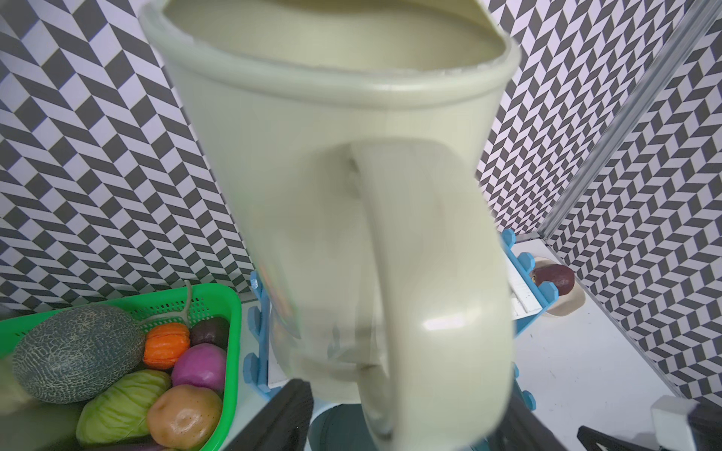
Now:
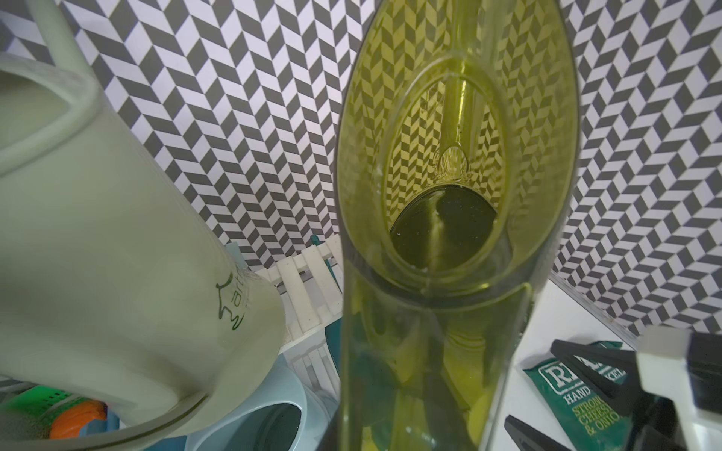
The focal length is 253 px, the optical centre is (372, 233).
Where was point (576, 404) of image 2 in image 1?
out of view
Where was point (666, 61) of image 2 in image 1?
out of view
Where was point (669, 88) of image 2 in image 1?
out of view
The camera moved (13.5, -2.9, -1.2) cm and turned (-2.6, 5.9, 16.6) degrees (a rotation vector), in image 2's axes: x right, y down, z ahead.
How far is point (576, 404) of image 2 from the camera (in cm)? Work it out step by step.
Same point in image 1: out of view, so can't triangulate
Depth ~ 40.8 cm
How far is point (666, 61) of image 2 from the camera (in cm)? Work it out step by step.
Same point in image 1: out of view, so can't triangulate
Depth ~ 37.9 cm
